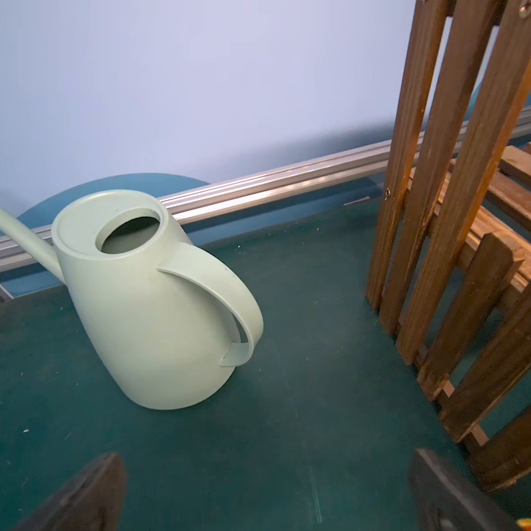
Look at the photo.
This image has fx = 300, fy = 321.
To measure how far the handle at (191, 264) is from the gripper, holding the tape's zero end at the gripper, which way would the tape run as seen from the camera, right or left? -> Left
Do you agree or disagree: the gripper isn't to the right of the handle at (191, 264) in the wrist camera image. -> Disagree
